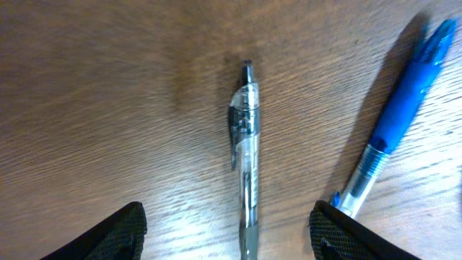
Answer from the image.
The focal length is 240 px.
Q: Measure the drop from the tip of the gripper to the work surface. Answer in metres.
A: The drop is 0.035 m.
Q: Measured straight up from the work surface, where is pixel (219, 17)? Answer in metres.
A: Its height is 0.000 m.
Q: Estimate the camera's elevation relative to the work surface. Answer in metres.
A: The camera is at 0.107 m.
